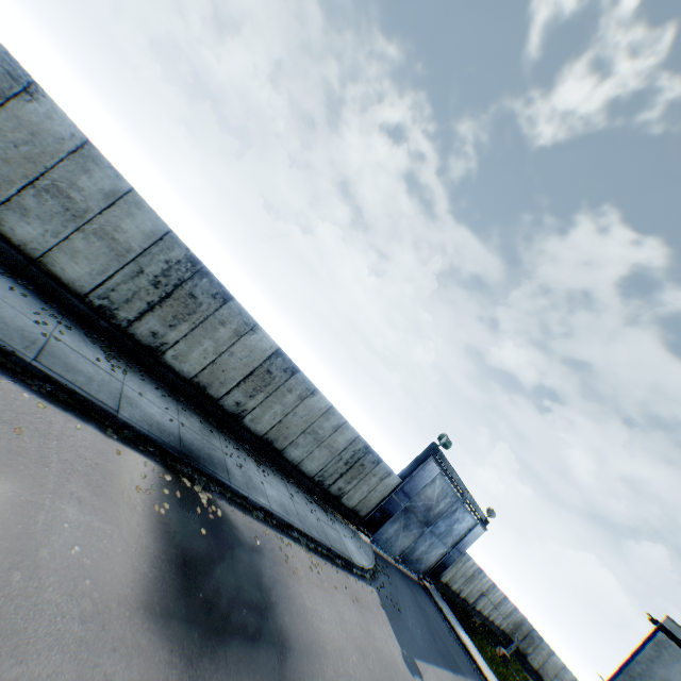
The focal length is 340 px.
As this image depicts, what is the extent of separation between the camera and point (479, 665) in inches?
752

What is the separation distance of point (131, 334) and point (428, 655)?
54.4 feet

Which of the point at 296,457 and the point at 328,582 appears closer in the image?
the point at 328,582

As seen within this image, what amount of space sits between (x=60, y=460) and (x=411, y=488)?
16.7 m

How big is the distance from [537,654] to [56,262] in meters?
53.8

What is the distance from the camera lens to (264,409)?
41.5ft

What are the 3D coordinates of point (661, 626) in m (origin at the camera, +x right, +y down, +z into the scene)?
(17.33, 15.43, 18.39)

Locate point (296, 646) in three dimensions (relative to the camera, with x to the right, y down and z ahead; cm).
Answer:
(-95, 655, 729)

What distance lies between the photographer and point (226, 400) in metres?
11.8

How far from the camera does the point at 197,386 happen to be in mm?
11188

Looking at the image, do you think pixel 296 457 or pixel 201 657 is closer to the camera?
pixel 201 657

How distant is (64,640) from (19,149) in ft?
30.0

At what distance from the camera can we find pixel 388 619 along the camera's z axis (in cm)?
1301

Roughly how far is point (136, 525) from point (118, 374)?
4255 millimetres

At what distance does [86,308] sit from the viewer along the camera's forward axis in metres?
8.98

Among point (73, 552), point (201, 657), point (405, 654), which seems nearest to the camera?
point (73, 552)

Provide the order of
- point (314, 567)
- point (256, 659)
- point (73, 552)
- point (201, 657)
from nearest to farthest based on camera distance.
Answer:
point (73, 552), point (201, 657), point (256, 659), point (314, 567)

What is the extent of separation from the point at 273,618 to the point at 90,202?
1043 centimetres

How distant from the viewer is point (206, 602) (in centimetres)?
609

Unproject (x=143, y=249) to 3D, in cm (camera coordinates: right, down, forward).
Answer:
(-525, -242, 906)

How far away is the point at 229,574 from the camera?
7.15 meters

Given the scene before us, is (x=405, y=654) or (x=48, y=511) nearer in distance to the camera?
(x=48, y=511)

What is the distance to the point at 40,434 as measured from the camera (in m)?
5.69
